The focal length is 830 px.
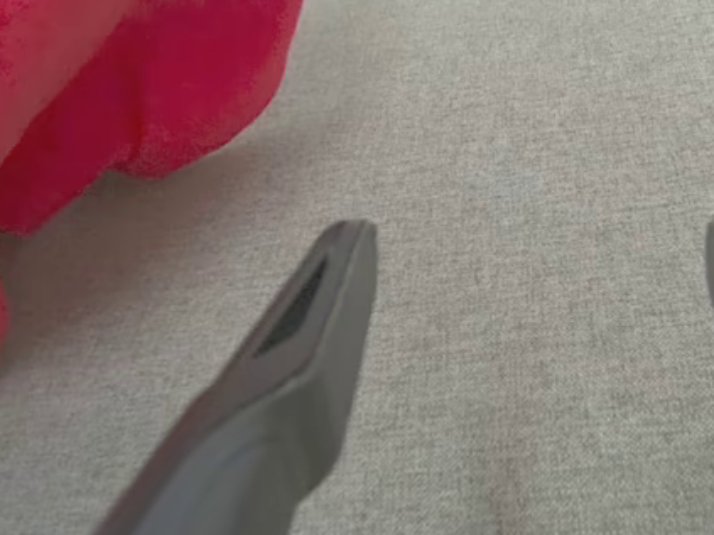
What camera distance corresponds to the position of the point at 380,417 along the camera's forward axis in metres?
0.188

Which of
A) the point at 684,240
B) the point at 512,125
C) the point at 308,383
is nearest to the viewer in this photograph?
the point at 308,383

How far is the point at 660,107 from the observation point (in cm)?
22.8

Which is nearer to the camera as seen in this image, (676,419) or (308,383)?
(308,383)

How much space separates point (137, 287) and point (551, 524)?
0.137 m

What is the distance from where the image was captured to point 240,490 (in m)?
0.075

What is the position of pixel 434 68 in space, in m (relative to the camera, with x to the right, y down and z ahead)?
(0.026, -0.069, 0.283)

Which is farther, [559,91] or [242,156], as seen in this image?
[242,156]

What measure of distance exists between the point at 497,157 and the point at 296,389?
6.40 inches

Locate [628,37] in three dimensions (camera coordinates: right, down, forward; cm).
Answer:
(8.9, -7.7, 26.1)

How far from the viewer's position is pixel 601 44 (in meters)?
0.263

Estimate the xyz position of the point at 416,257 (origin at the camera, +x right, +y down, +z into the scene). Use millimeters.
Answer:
(16, -3, 218)

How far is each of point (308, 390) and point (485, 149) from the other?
0.542 ft

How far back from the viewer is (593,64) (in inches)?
10.02

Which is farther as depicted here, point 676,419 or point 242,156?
point 242,156

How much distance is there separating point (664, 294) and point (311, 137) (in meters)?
0.134

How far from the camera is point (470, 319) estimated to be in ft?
0.648

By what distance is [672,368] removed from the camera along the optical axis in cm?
16.9

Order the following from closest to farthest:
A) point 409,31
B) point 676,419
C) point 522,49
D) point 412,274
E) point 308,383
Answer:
1. point 308,383
2. point 676,419
3. point 412,274
4. point 522,49
5. point 409,31

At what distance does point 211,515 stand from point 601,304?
13.3 cm

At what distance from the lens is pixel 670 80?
0.773 feet

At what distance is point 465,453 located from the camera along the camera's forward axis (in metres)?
0.175
